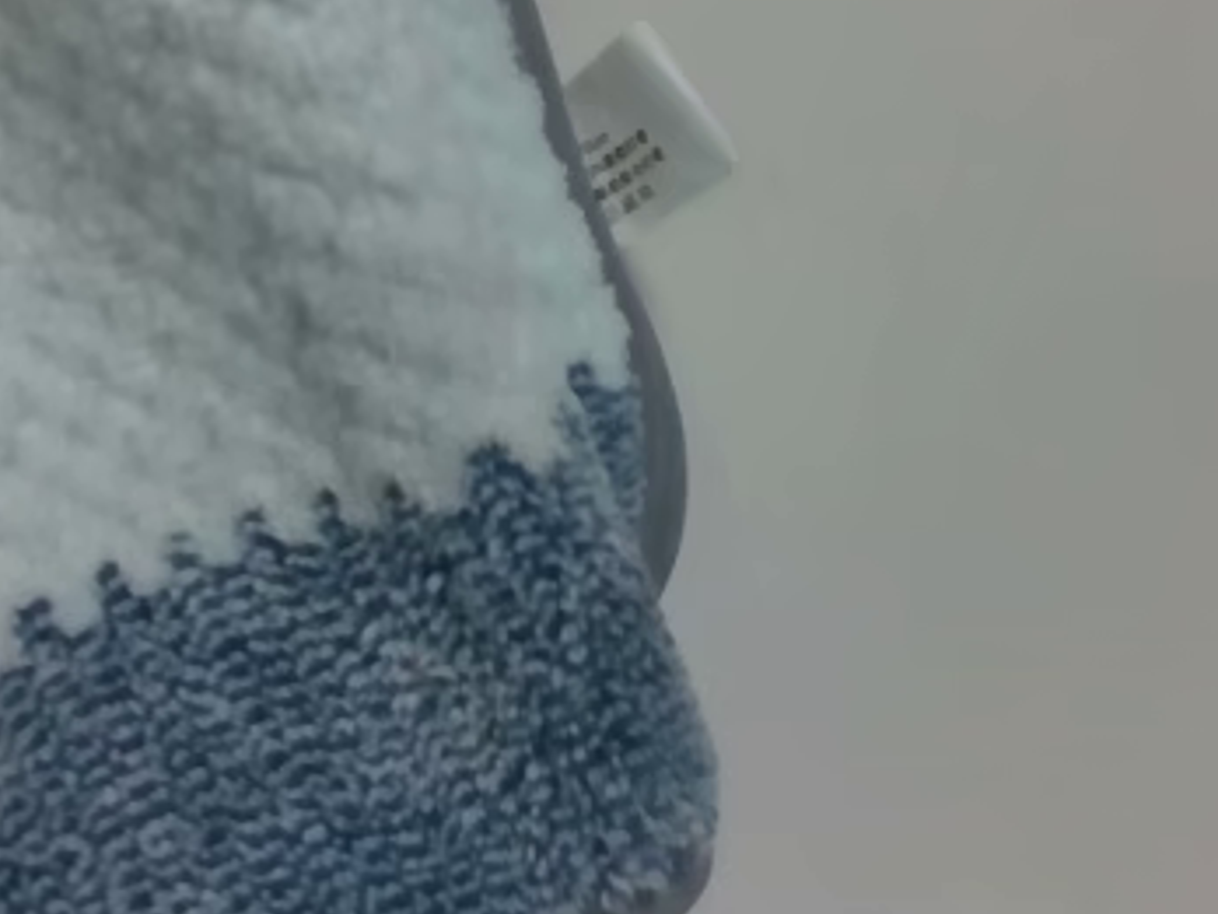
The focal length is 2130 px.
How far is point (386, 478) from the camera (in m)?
0.208
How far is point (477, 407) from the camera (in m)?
0.212
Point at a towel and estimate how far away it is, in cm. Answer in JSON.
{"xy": [64, 337], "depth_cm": 20.0}
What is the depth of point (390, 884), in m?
0.201
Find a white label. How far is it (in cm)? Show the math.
Pixel: (656, 145)
Edges: (591, 65), (683, 202)
Apparent size = √((683 - 591)² + (202 - 65)²) = 165 px
Physical size ≈ 1.9 cm
Depth = focal length · physical size / apparent size = 2130 · 1.9 / 165 = 24.5 cm
